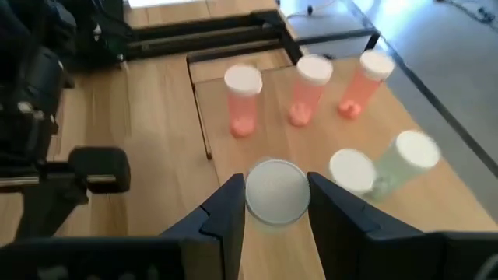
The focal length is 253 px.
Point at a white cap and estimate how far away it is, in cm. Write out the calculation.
Pixel: (277, 193)
Edges: (277, 159), (277, 225)
Size in the image = 225 − 159 = 66 px
Real size ≈ 2.6 cm
Depth = focal length × real size ÷ size in the image = 253 × 2.6 ÷ 66 = 10.0 cm
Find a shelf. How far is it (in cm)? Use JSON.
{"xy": [264, 144], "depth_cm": 21.8}
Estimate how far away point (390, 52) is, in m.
1.862
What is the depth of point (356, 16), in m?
2.087
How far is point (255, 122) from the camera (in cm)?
21.7
